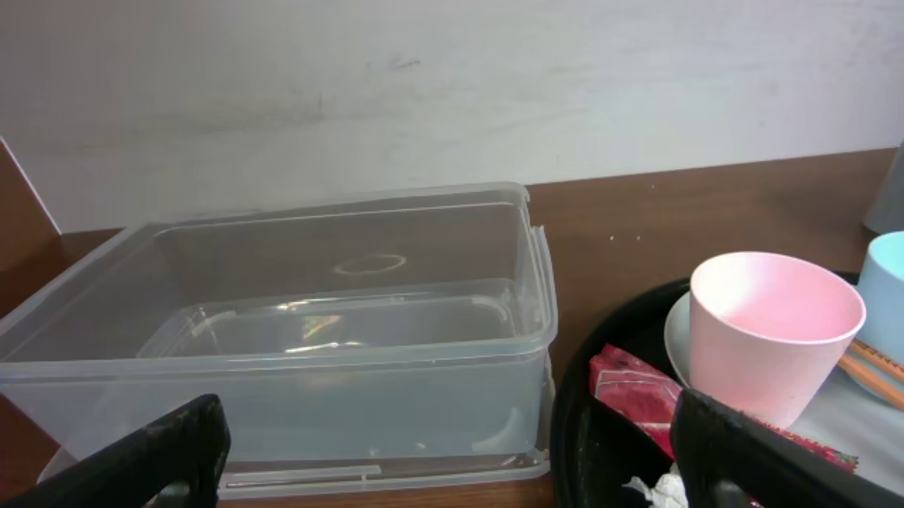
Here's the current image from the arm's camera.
Question: Is the round black tray located at (603, 452) to the right or left of the gripper in the image?
Answer: right

Question: Given that the pale plate located at (849, 421) won't move, must the round black tray located at (603, 452) go left or right to reach it?
Answer: right

